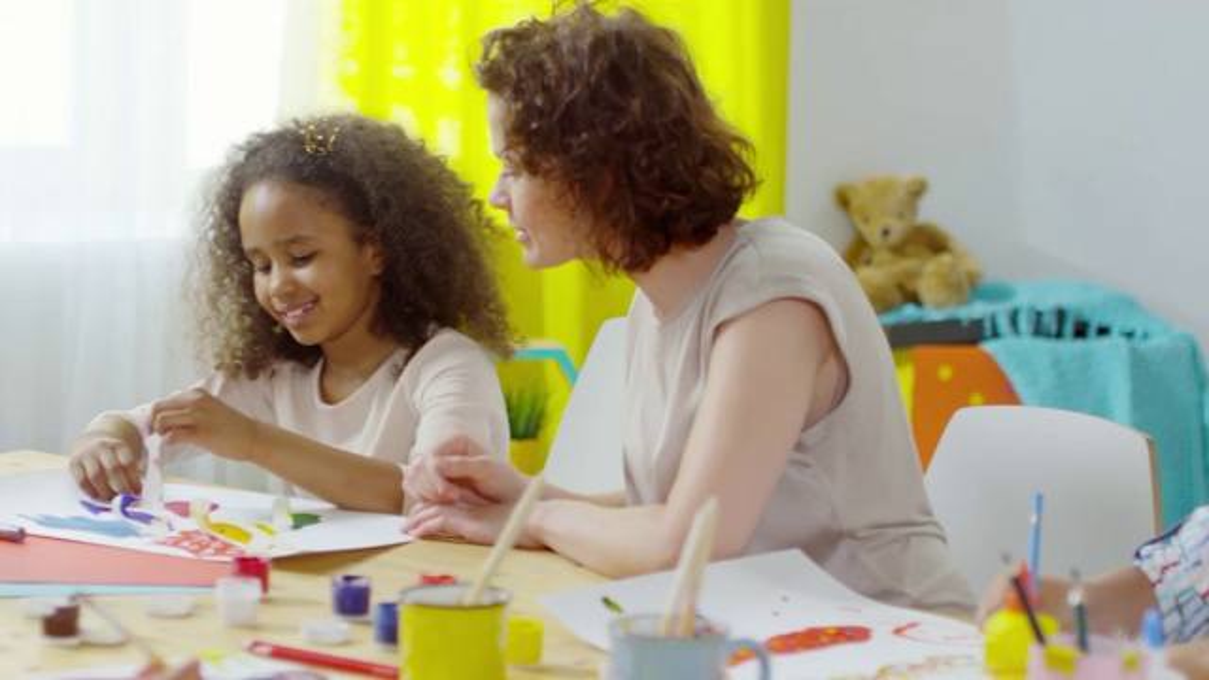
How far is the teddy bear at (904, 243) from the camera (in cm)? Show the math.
Edges: (844, 258), (975, 258)
Actual size: about 28.4 cm
Size in the image = 975 - 844 = 131 px
Focal length: about 1560 px
Depth = focal length * actual size / size in the image = 1560 * 28.4 / 131 = 338.2 cm
